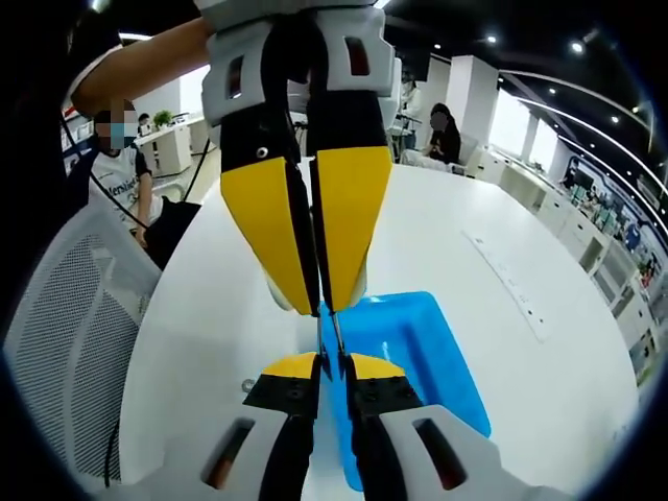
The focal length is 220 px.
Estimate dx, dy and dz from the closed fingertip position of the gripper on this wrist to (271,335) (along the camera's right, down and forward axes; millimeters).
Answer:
(-73, 25, 94)

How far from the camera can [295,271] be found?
0.061 m

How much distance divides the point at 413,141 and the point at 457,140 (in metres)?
0.622

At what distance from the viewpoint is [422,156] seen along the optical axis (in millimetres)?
1944

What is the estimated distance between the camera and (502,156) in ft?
8.611

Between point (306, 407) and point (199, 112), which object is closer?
point (306, 407)

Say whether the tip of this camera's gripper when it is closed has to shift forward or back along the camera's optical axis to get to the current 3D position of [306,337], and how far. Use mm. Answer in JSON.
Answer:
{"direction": "forward", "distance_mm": 98}

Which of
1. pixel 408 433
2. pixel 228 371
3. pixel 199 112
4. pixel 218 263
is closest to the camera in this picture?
pixel 408 433

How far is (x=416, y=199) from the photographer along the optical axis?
52.7 centimetres

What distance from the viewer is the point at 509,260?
0.375 metres

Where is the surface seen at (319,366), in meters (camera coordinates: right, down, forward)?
(-0.007, 0.051, 0.092)

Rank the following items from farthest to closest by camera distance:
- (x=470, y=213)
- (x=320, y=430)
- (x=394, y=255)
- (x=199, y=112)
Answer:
1. (x=199, y=112)
2. (x=470, y=213)
3. (x=394, y=255)
4. (x=320, y=430)

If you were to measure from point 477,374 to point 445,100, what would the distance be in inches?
186.24

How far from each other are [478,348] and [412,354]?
99 mm

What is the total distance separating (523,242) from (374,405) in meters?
0.645

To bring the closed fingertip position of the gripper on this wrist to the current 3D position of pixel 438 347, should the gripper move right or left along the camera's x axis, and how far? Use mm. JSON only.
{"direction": "right", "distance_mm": 98}

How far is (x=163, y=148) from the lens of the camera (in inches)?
85.85

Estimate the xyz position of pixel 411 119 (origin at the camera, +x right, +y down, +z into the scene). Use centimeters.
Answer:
(63.8, -114.6, 153.6)

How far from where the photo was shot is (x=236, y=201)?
57 millimetres

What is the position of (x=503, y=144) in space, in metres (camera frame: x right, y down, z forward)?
(3.405, -2.250, 3.105)

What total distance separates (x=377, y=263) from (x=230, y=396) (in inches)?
10.29

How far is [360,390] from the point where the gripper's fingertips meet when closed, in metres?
0.056

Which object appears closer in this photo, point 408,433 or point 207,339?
point 408,433

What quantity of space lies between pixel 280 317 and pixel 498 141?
494.7 centimetres

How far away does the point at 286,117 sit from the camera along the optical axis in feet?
0.188

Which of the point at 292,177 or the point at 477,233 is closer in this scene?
the point at 292,177

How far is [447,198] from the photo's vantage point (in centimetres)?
57.4
